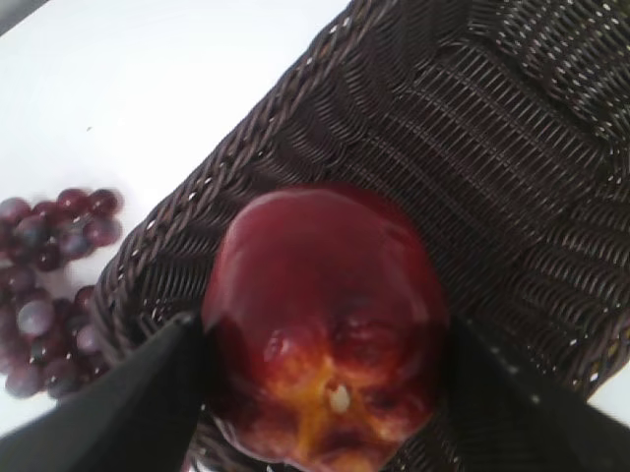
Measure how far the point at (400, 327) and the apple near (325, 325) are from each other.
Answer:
16 mm.
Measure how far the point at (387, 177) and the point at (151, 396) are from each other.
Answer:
222 mm.
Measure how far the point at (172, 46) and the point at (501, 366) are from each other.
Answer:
293 mm.
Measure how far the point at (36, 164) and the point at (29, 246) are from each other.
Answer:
54 mm.
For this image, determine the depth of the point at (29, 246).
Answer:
302 mm.
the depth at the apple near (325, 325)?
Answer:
99 mm.
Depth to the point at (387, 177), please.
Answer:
287 mm.
